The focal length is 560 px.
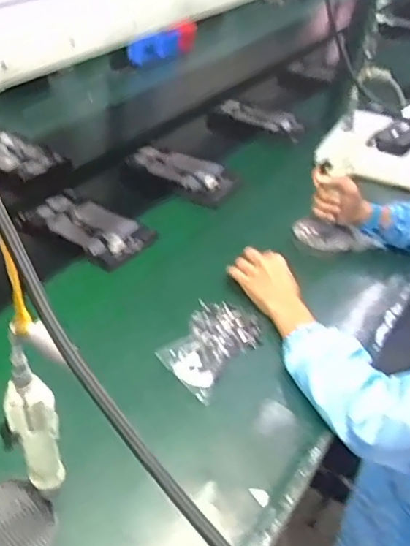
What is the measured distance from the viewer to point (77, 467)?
609 mm

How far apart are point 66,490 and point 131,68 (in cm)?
153.0

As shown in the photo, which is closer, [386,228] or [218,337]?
[218,337]

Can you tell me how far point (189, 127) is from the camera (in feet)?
5.277

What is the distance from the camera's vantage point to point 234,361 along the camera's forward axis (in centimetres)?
81.3

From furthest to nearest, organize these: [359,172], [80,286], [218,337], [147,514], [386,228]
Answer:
[359,172], [386,228], [80,286], [218,337], [147,514]

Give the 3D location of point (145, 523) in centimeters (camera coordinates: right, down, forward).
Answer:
(-6.6, 27.4, 60.2)

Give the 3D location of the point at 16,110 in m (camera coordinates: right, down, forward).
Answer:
(-0.565, -0.486, 1.641)

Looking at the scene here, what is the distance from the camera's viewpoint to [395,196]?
123.0 centimetres

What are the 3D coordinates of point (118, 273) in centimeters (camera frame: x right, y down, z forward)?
(-15.5, 0.0, 99.2)

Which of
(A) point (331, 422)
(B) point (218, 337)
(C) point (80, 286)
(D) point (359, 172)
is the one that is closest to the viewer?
(A) point (331, 422)

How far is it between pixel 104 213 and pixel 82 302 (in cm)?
25.9

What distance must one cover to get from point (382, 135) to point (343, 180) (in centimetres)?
18.7

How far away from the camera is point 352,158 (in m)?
1.276

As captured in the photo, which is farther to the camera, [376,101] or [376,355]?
[376,101]

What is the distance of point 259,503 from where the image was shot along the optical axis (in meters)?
0.661

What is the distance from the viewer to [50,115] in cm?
178.2

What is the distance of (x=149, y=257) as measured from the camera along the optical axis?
1.044m

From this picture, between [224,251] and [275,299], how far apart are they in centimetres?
21.7

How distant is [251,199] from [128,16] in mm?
559

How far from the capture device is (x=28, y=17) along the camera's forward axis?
0.611 metres

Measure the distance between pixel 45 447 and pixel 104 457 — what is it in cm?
11.2

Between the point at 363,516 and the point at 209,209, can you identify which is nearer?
the point at 363,516
